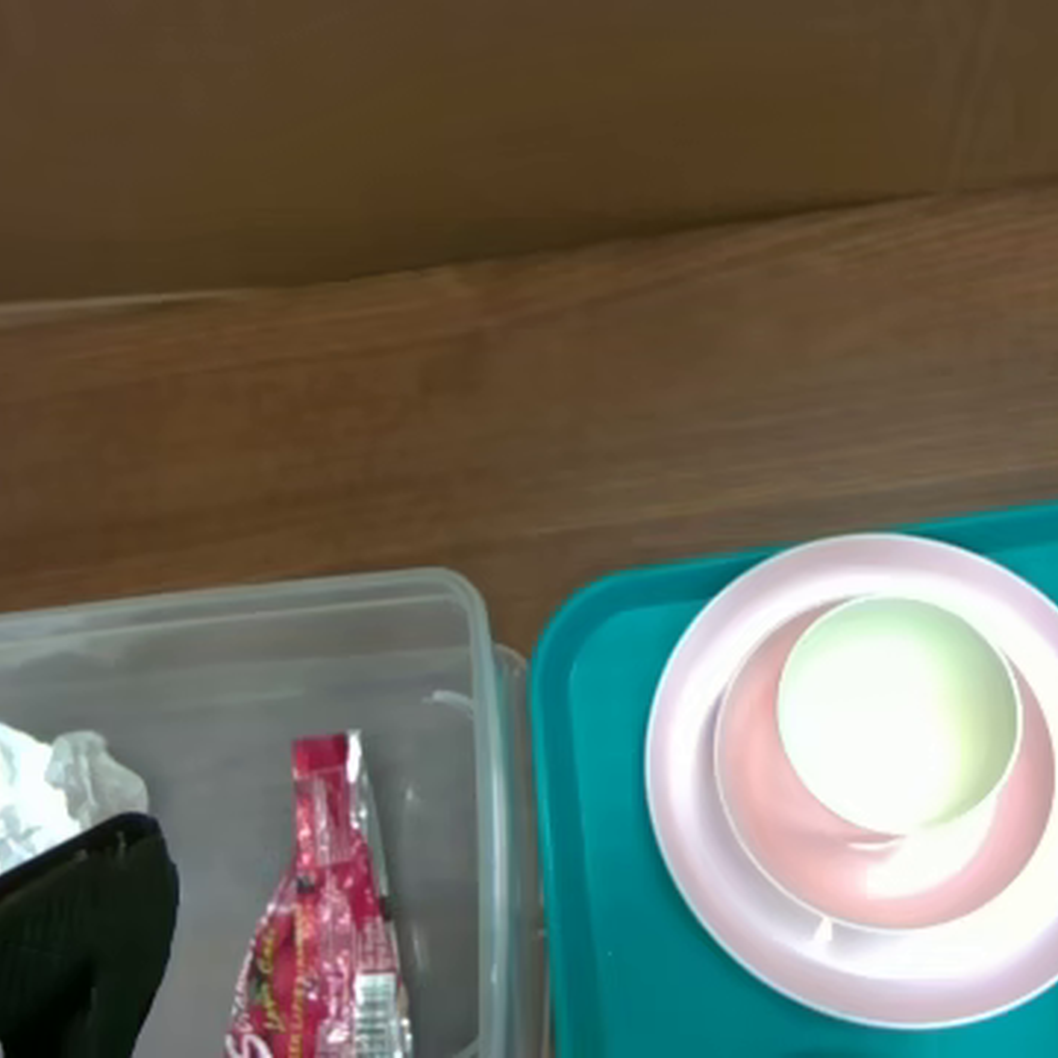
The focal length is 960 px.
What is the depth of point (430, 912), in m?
0.388
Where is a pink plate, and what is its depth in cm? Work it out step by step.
Position in the image: (941, 974)
Edges: (786, 995), (989, 561)
Apparent span = sqrt((989 - 786)^2 + (995 - 561)^2) = 479 px
Actual span: about 18.4 cm
Distance from the camera = focal length * actual span / apparent span = 960 * 18.4 / 479 = 36.9 cm
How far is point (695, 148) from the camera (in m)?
0.458
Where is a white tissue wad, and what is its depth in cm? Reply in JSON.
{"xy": [27, 792], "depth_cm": 36.1}
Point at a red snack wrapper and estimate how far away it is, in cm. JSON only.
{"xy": [321, 1009], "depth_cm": 35.6}
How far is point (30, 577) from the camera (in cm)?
47.5
